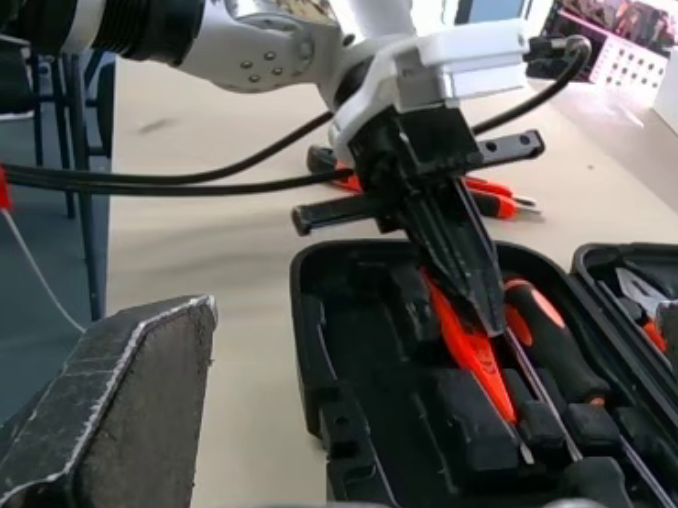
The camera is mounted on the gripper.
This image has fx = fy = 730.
[request] From this vantage point, how far off is the surface at (235,252) (cm)? Answer in JSON.
[reply] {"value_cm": 37.7}
[request] From this vantage point, how far off is the surface at (651,19) (cm)? Answer in JSON.
[reply] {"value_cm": 91.0}
[request] From this vantage point, how far off is the surface at (616,222) (cm)? Answer in JSON.
[reply] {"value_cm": 47.8}
[request] From this vantage point, how far off is the surface at (242,349) (cm)? Answer in JSON.
[reply] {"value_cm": 31.1}
[request] From this vantage point, how far off is the surface at (341,450) (cm)? Answer in JSON.
[reply] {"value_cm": 25.0}
[request] From this vantage point, how far off is the surface at (341,314) (cm)? Answer in JSON.
[reply] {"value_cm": 32.7}
[request] The surface at (255,296) from the surface at (651,19), distance (cm)? Answer in JSON.
[reply] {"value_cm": 78.0}
